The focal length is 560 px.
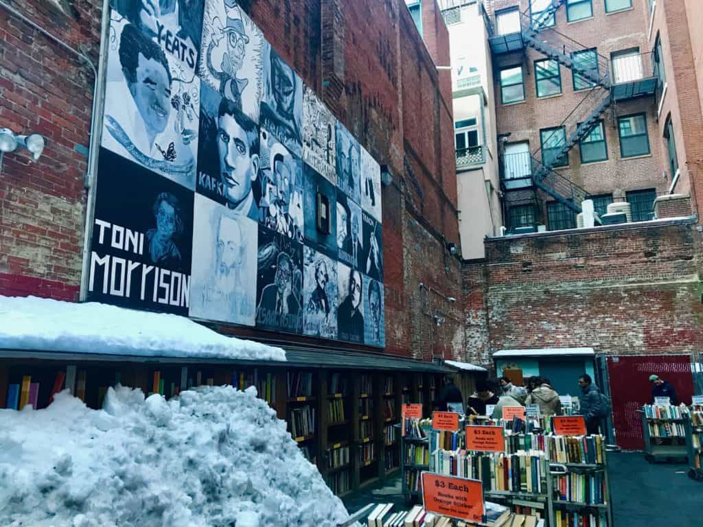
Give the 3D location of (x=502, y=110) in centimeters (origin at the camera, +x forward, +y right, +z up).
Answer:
(2927, 789, 799)

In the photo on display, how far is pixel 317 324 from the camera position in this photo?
9.74 m

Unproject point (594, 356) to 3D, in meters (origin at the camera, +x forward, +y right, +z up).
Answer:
(18.34, 7.95, -3.04)

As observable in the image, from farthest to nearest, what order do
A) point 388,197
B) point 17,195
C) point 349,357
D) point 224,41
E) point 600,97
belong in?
1. point 600,97
2. point 388,197
3. point 349,357
4. point 224,41
5. point 17,195

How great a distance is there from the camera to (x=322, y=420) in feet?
27.7

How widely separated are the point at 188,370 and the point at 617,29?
2928cm

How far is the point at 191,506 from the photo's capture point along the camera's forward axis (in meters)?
3.85

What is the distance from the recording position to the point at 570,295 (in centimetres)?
2080

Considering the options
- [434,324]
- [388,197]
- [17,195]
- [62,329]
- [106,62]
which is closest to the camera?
[62,329]

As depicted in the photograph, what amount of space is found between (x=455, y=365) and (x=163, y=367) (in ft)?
43.4

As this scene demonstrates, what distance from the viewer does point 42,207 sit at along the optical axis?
16.7 feet

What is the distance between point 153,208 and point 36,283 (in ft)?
5.17

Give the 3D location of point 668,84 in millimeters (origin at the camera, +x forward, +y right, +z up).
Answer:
(22297, 12576, 7099)

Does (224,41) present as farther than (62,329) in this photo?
Yes

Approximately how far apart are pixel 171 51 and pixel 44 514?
17.6ft

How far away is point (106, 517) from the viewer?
3361 millimetres

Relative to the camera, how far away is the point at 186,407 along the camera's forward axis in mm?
4688

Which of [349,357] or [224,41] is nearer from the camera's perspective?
[224,41]

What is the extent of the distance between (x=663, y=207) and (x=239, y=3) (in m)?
17.9

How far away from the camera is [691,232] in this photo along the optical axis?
1973 cm

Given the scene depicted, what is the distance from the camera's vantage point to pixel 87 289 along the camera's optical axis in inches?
207

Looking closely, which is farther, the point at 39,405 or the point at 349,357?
the point at 349,357

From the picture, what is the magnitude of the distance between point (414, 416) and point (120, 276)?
5.67 meters
